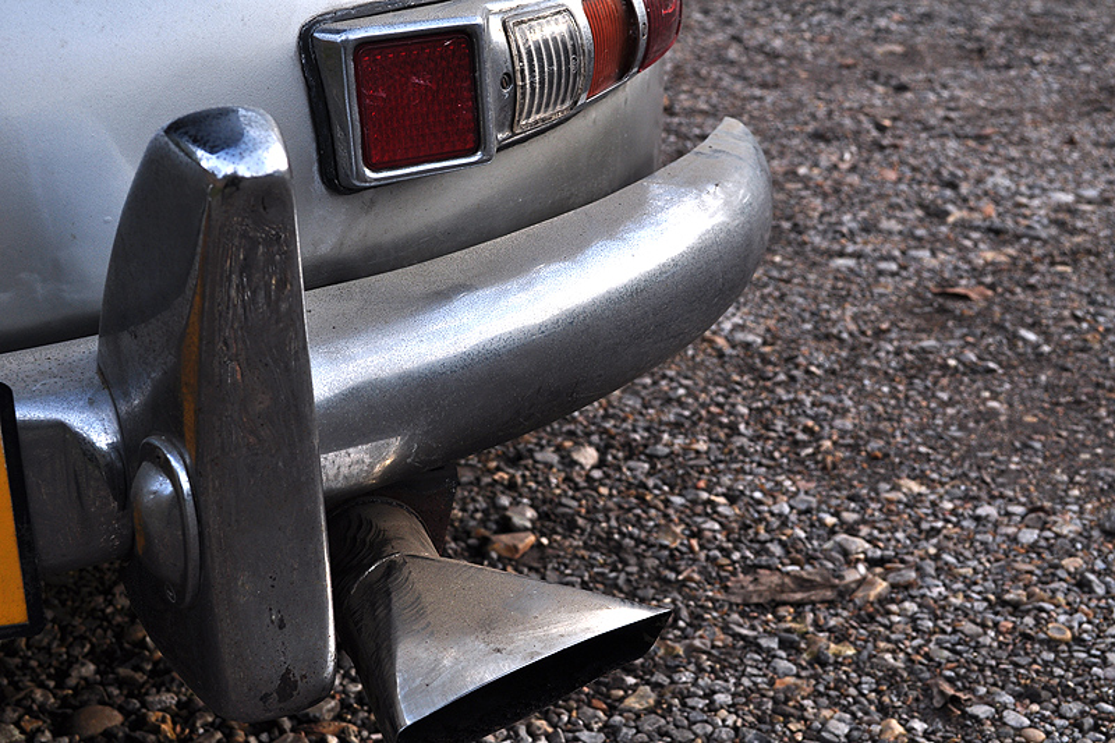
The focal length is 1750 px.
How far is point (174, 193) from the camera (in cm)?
77.0
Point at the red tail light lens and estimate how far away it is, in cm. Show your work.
Position in the image: (417, 101)
Edges: (403, 166), (429, 36)
Size in the image = √((429 - 403)² + (166 - 36)²) = 133 px
Real size ≈ 6.8 cm
Depth = focal length · real size / size in the image = 1750 · 6.8 / 133 = 89.5 cm
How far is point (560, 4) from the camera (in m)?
0.966
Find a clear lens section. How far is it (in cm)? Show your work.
Position in the image: (545, 67)
Edges: (540, 124), (552, 13)
Size in the image = √((552 - 540)² + (124 - 13)²) = 112 px
Real size ≈ 6.2 cm
Depth = focal length · real size / size in the image = 1750 · 6.2 / 112 = 96.9 cm
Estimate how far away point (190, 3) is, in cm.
85.4
